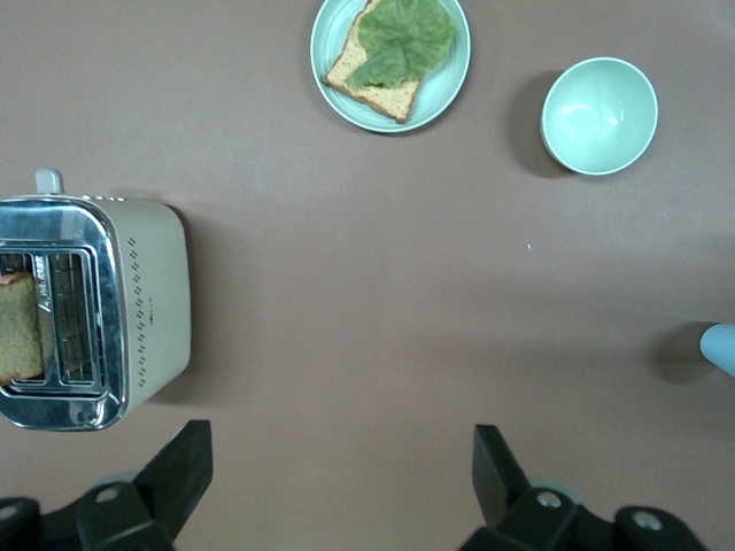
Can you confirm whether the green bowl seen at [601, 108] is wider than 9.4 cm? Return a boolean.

True

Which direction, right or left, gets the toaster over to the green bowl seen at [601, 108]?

right

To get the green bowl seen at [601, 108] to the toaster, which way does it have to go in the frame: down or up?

down

